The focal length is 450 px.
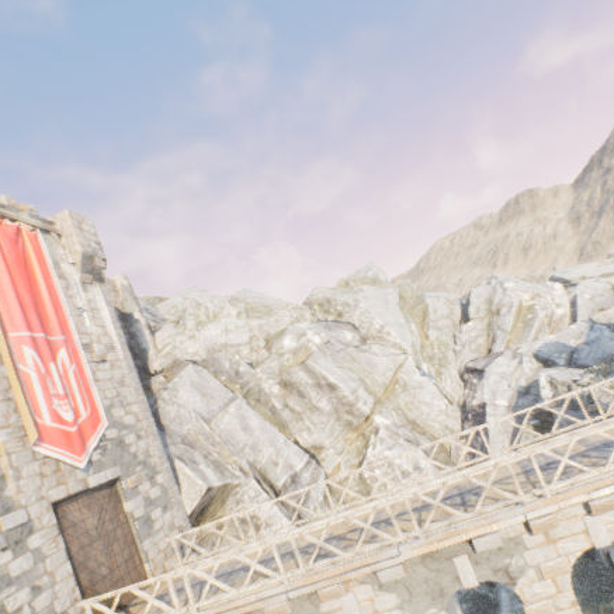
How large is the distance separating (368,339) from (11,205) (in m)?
21.2

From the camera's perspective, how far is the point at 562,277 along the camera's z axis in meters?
41.3

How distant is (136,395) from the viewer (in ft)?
62.4

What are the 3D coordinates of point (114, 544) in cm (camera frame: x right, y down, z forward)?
(-632, 794, 1484)

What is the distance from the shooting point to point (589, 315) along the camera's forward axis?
28.6 m

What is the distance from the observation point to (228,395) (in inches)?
1002

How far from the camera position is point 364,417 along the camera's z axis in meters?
26.4

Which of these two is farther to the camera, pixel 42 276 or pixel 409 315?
pixel 409 315

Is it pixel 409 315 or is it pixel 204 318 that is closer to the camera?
pixel 204 318

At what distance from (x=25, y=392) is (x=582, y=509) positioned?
15.5 metres

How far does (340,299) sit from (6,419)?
23703 mm

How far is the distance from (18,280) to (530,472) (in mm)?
16966

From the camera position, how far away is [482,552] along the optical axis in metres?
9.82

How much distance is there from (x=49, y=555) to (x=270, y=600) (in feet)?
21.1

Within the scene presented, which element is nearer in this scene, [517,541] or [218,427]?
[517,541]

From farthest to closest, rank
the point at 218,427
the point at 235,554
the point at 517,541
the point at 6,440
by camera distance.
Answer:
the point at 218,427 > the point at 6,440 > the point at 235,554 > the point at 517,541

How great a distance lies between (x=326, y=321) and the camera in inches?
1335

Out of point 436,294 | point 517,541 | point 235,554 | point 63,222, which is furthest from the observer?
point 436,294

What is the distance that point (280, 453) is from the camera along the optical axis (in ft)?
79.6

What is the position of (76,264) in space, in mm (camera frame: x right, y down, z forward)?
(-9146, -1552, 19090)

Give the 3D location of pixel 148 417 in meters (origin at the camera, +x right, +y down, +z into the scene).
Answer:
(-6.54, 4.74, 19.03)

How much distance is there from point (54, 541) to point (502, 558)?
1206 cm

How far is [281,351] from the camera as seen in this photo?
29574 millimetres
